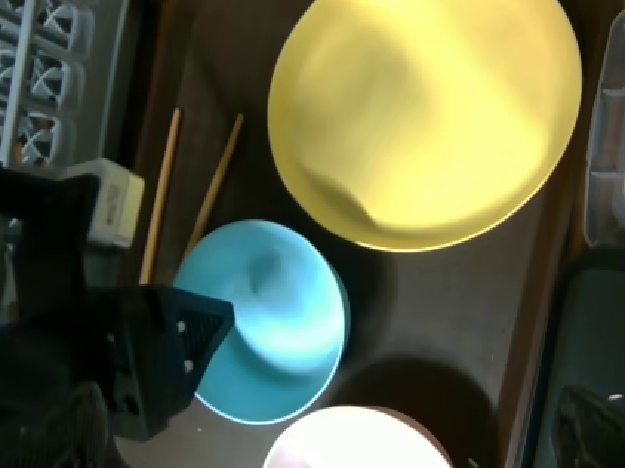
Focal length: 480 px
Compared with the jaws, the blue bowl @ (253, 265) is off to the left.
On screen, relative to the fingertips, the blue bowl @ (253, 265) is higher.
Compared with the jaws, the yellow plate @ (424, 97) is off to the right.
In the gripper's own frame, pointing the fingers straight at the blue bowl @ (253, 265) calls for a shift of 4.8 cm left and 7.4 cm down.
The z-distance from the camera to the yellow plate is 30.0 cm.
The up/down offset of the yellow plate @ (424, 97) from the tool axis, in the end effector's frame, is 3.3 cm up.
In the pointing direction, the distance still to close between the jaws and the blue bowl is 21.8 cm.
